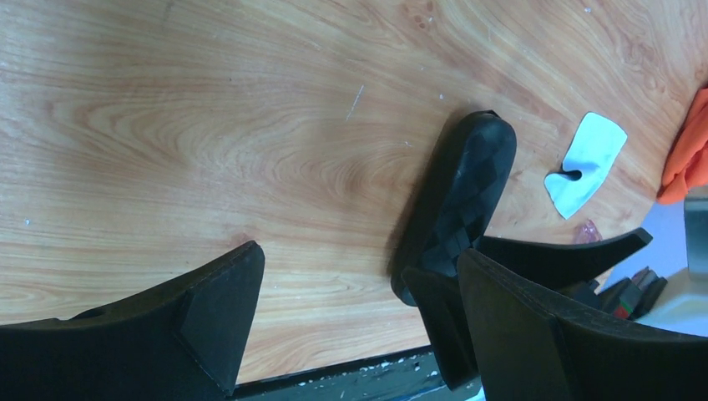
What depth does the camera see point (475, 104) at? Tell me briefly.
Approximately 10.7 inches.

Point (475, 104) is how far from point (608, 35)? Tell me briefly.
Around 7.0 inches.

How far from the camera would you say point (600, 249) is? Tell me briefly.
Somewhere near 9.5 inches.

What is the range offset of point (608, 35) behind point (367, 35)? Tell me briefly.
Around 5.3 inches deeper.

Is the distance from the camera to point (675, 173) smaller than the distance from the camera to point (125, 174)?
no

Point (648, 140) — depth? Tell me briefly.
I'd estimate 20.1 inches.

